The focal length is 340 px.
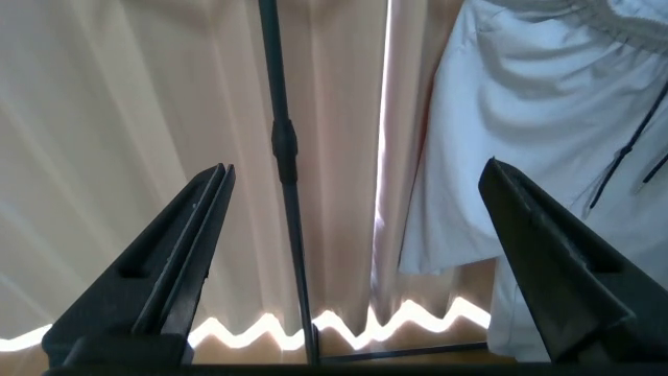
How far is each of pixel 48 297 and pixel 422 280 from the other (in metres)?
1.135

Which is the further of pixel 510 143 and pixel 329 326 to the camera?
pixel 329 326

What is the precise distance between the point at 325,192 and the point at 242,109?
10.93 inches

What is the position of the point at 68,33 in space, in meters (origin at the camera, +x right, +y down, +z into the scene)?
(-0.437, -0.260, 0.564)

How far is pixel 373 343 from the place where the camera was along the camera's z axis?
108.3 cm

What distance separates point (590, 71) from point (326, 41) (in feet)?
1.270

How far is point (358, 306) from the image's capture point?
41.75 inches

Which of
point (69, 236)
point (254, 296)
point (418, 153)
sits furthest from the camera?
point (254, 296)

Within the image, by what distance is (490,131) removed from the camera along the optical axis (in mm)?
565

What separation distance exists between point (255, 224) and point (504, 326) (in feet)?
2.069

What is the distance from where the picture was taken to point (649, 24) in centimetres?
36.4

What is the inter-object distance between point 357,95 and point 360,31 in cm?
11.2

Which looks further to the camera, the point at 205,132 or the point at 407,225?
the point at 407,225

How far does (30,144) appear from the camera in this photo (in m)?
0.683

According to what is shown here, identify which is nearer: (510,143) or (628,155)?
(628,155)

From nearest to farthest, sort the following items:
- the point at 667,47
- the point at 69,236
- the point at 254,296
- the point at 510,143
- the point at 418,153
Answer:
1. the point at 667,47
2. the point at 510,143
3. the point at 418,153
4. the point at 69,236
5. the point at 254,296

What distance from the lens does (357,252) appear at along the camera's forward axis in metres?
0.906

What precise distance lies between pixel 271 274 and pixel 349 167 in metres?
0.462

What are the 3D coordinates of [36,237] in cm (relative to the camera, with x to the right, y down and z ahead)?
(-74.9, 12.3, 86.1)

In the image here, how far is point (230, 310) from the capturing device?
1063 mm

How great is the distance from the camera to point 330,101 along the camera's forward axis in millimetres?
658

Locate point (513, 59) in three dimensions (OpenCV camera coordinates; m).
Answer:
(0.260, -0.186, 0.481)

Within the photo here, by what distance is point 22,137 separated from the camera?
672 mm
